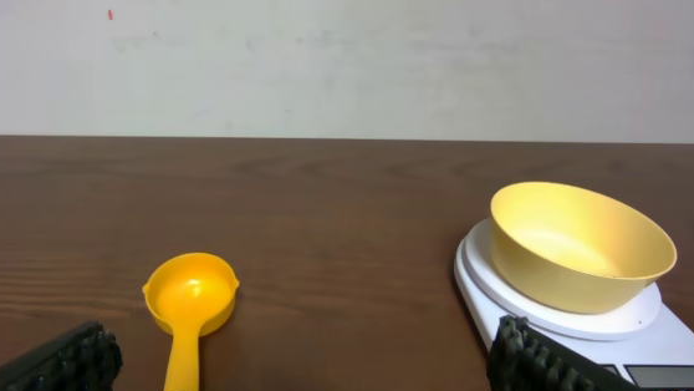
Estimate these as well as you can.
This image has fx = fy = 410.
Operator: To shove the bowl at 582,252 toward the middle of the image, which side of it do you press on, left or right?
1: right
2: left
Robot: 1
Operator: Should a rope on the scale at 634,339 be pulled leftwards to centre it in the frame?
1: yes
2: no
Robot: 1
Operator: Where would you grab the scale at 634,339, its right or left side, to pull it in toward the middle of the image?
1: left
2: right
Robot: 1
